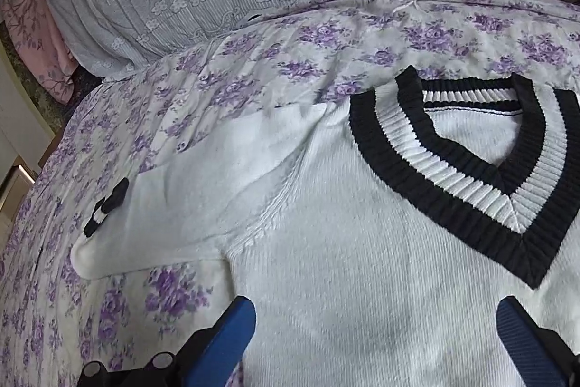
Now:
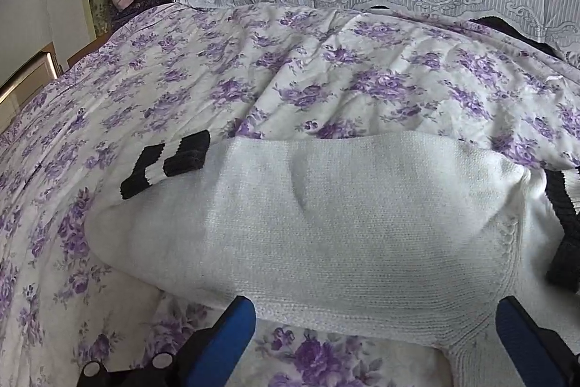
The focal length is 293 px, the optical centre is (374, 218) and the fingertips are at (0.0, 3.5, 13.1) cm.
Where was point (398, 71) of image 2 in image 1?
[244, 74]
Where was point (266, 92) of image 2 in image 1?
[156, 135]
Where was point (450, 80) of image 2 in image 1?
[285, 59]
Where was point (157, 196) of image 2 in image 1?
[105, 227]
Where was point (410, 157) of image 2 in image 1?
[223, 138]
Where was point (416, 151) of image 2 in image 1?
[227, 133]
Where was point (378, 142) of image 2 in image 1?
[209, 138]
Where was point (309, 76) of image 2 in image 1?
[187, 108]
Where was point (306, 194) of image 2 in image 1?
[168, 191]
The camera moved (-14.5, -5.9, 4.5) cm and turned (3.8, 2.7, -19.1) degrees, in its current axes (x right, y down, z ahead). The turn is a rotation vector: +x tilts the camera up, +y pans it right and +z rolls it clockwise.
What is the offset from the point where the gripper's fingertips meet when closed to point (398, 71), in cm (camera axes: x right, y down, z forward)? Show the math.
Same point in image 1: (244, 74)
Lens distortion: too large to triangulate
Estimated depth ≈ 28.8 cm
Right of the camera ≈ 2.6 cm
Down from the camera ≈ -15.9 cm
Offset = (right, down, depth) − fingertips = (2.6, -15.9, 28.8) − (0.0, 3.5, 13.1) = (2.6, -19.4, 15.7) cm
Between the fingers? no
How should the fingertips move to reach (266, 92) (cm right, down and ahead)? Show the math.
Same point in image 1: (156, 135)
Lens distortion: too large to triangulate
Estimated depth ≈ 23.3 cm
Right of the camera ≈ -9.7 cm
Down from the camera ≈ -11.3 cm
Offset = (right, down, depth) − fingertips = (-9.7, -11.3, 23.3) − (0.0, 3.5, 13.1) = (-9.7, -14.8, 10.2) cm
Between the fingers? no
